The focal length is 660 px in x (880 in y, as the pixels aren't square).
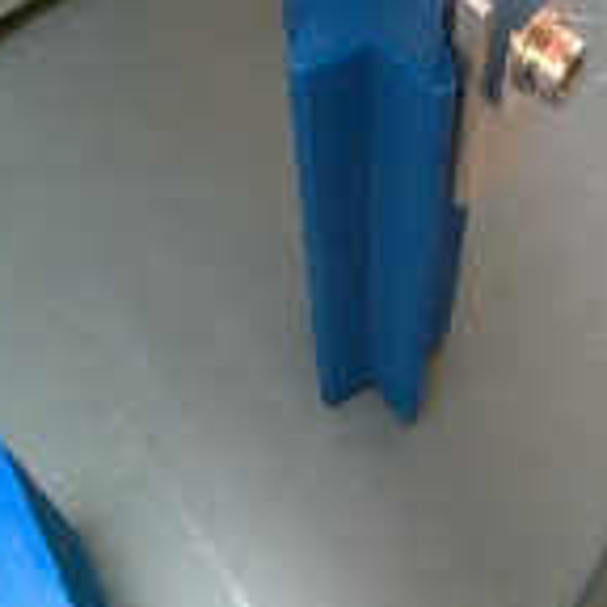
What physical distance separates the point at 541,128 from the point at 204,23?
0.135 meters

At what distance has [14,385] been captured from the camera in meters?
0.205

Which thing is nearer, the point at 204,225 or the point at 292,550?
the point at 292,550

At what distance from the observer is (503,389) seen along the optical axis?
0.642 feet

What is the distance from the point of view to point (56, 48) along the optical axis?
0.854 ft

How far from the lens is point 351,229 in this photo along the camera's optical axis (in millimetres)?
154

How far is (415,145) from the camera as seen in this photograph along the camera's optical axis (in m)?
0.127

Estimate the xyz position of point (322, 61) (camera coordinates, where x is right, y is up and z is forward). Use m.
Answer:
(0.004, 0.034, 0.121)

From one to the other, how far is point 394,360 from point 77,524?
9.2 centimetres

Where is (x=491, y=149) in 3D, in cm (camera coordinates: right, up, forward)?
(4.0, 2.5, 13.6)

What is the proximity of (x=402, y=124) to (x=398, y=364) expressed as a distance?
72 mm

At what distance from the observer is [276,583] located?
0.178 m

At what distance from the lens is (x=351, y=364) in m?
0.189

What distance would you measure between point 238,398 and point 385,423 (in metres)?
0.044

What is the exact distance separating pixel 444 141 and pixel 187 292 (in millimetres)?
112

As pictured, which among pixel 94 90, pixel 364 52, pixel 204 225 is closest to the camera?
pixel 364 52

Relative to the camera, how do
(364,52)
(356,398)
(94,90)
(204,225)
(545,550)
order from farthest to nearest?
1. (94,90)
2. (204,225)
3. (356,398)
4. (545,550)
5. (364,52)

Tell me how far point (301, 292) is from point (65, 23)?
13.5cm

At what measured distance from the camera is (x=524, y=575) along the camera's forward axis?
175 mm

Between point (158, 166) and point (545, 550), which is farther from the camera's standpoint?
point (158, 166)

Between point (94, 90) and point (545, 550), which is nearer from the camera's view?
point (545, 550)

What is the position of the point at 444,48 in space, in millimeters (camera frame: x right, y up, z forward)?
(26, 36, 119)

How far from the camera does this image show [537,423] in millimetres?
191
